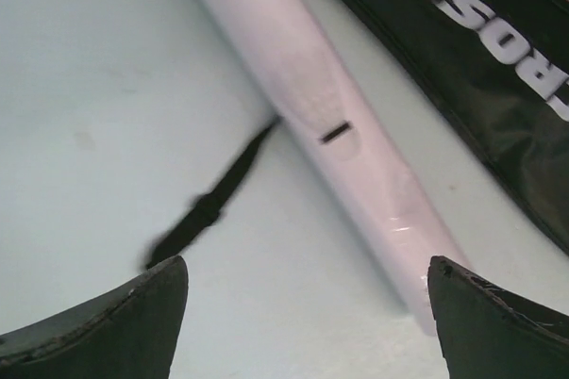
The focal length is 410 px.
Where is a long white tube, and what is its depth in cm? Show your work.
Pixel: (264, 17)
Edge pixels: (313, 162), (376, 120)
Size in the image = sqrt((376 - 313)^2 + (162 - 120)^2) = 76 px
Real size: about 5.7 cm
Depth = focal length * real size / size in the image = 410 * 5.7 / 76 = 30.8 cm
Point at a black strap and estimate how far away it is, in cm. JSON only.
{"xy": [203, 215], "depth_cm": 32.7}
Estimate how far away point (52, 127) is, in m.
0.300
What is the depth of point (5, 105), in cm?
29.2
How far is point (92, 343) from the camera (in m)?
0.084
